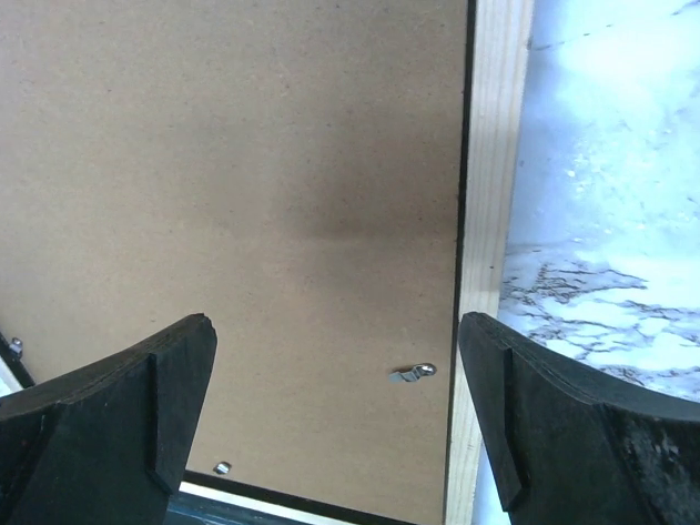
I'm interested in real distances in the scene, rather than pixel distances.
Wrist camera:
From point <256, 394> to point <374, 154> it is 6 in.
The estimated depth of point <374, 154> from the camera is 6 in.
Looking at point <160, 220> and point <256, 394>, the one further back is point <256, 394>.
